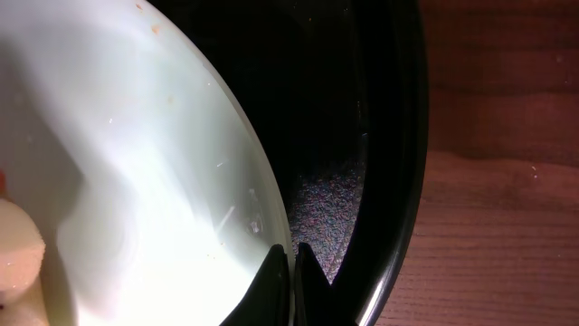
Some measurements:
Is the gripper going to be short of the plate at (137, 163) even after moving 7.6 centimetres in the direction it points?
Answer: No.
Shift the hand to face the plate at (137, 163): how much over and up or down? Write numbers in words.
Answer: Left: six centimetres / up: two centimetres.
